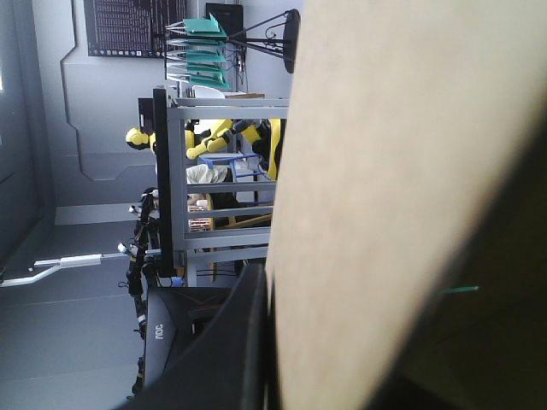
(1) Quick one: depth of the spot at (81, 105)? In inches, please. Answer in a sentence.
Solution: The spot at (81, 105) has a depth from the camera of 186.8 in.
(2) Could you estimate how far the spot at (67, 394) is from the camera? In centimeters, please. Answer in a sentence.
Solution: The spot at (67, 394) sits 279.7 cm from the camera.
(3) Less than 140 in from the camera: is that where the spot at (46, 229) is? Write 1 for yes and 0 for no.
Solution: 0
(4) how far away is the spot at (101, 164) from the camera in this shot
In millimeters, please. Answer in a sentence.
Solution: Relative to the camera, the spot at (101, 164) sits at a depth of 4964 mm.
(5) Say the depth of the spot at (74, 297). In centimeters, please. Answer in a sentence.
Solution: Measured from the camera, the spot at (74, 297) is 366.1 cm away.
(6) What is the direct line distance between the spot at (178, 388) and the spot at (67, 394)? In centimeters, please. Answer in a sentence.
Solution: Taking depth into account, the spot at (178, 388) and the spot at (67, 394) are 331.8 cm apart.
